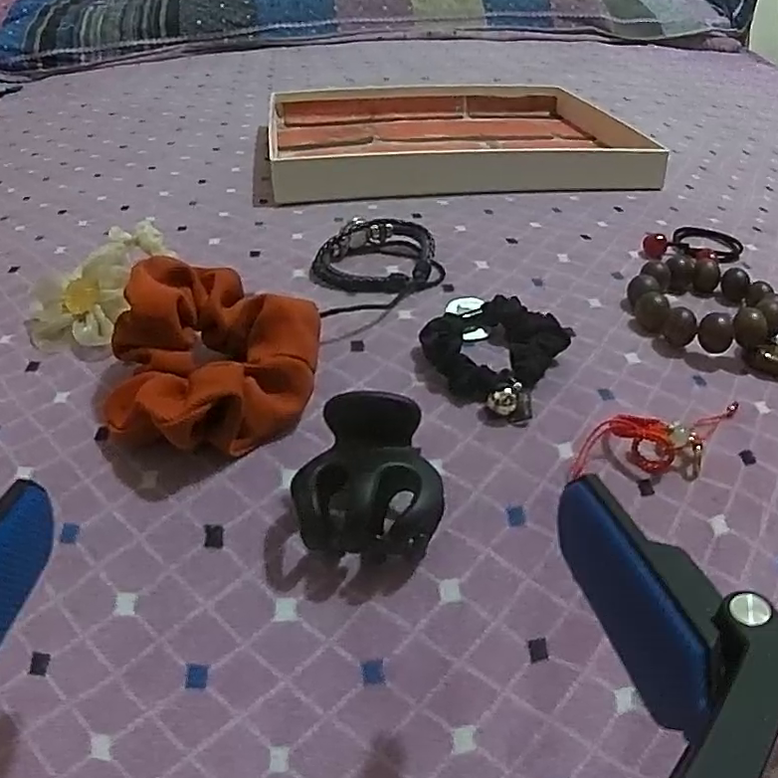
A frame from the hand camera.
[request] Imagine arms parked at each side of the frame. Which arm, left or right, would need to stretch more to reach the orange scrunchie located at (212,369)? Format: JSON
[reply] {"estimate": "right"}
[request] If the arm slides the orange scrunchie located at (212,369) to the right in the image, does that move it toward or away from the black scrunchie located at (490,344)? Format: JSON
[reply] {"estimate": "toward"}
